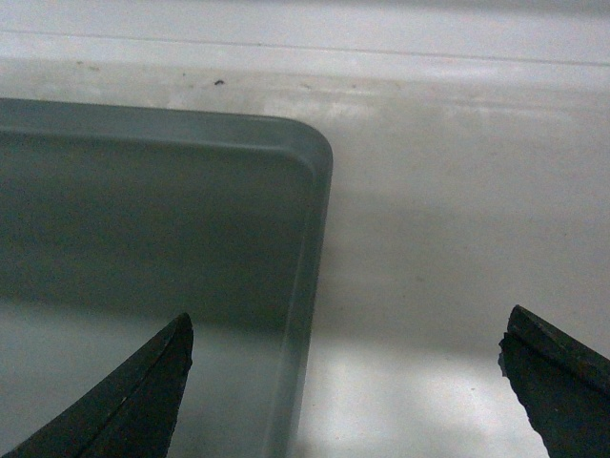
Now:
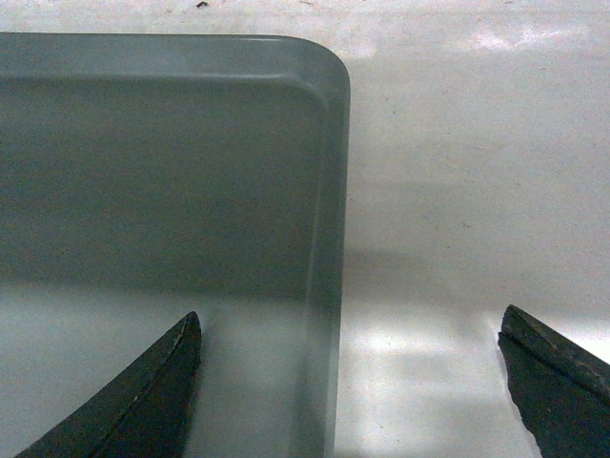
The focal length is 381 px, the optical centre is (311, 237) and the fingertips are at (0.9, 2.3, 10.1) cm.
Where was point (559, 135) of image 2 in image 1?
[501, 209]
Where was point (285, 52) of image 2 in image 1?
[283, 131]
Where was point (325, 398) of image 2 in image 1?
[292, 408]
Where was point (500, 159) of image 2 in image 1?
[453, 227]
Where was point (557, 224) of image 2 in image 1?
[493, 283]
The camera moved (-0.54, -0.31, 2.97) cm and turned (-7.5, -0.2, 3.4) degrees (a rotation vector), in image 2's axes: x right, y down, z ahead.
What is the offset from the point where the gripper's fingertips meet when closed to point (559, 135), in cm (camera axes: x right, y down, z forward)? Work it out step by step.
In image 1: (501, 209)
Lens distortion: small
With the camera's turn undone = (501, 209) rotated by (7.5, 0.2, -3.4) degrees = (503, 146)
Parallax in x = 503 − 559 = -56 px
Pixels from centre = 503 − 311 = 192 px
Depth = (focal length × move right − pixels from centre × move ahead) / parallax = (381 × (-0.54) − 192 × 2.97) / (-56) = (-205.74 − 570.24) / (-56) = -775.98 / (-56) = 13.9 cm
Right of the camera = (x − centre x) × depth / focal length = (559 − 311) × 13.9 / 381 = 9.0 cm
Down from the camera = (y − centre y) × depth / focal length = (135 − 237) × 13.9 / 381 = -3.7 cm
From the fingertips = (right, down, depth) − fingertips = (9.0, -3.7, 13.9) − (0.9, 2.3, 10.1) = (8.1, -6.0, 3.8) cm
Is that point where the fingertips would close? no
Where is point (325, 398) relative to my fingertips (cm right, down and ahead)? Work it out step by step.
In image 1: (292, 408)
Lens distortion: small
With the camera's turn undone = (292, 408) rotated by (7.5, 0.2, -3.4) degrees = (302, 352)
Parallax in y = 352 − 398 = -46 px
Pixels from centre = 352 − 237 = 115 px
Depth = (focal length × move down − pixels from centre × move ahead) / parallax = (381 × (-0.31) − 115 × 2.97) / (-46) = (-118.11 − 341.55) / (-46) = -459.66 / (-46) = 10.0 cm
Right of the camera = (x − centre x) × depth / focal length = (325 − 311) × 10.0 / 381 = 0.4 cm
Down from the camera = (y − centre y) × depth / focal length = (398 − 237) × 10.0 / 381 = 4.2 cm
From the fingertips = (right, down, depth) − fingertips = (0.4, 4.2, 10.0) − (0.9, 2.3, 10.1) = (-0.5, 1.9, -0.1) cm
Is that point where the fingertips would close? maybe
